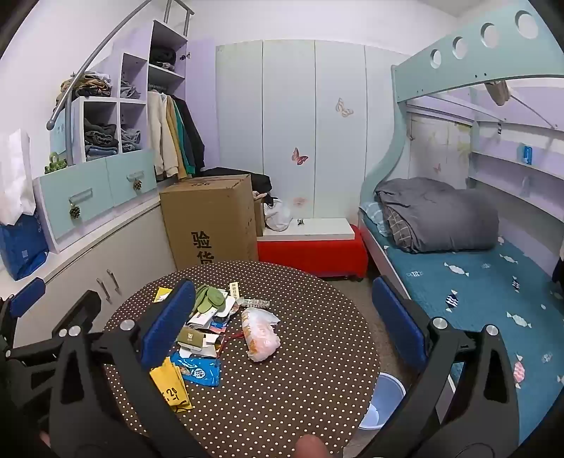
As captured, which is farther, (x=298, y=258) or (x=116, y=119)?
(x=298, y=258)

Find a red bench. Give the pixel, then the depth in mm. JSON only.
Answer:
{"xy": [313, 255], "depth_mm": 1456}

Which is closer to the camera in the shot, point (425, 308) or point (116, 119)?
point (425, 308)

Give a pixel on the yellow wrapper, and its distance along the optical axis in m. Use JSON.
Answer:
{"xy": [173, 385], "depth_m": 0.206}

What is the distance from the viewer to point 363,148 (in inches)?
59.95

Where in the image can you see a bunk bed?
[475, 282]

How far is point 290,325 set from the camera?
0.381 meters

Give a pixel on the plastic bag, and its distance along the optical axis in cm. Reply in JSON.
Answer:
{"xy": [261, 334], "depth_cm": 30.6}

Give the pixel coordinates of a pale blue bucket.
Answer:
(382, 400)

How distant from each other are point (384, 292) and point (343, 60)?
5.774 ft

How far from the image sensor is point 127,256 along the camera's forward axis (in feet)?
2.525

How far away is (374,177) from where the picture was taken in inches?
61.80

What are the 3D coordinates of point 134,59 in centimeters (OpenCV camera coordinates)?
(-84.6, -89.7, 75.6)

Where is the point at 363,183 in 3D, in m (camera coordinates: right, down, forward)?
(0.627, -0.270, 1.616)

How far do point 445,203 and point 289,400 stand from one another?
133.1cm

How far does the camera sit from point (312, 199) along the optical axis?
67.01 inches

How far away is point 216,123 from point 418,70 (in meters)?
1.463

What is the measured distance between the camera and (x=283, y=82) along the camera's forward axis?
1392 millimetres

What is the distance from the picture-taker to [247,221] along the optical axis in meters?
1.154

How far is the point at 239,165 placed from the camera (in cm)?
163.3

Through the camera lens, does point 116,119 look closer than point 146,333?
No

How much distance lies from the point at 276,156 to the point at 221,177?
1.741 ft
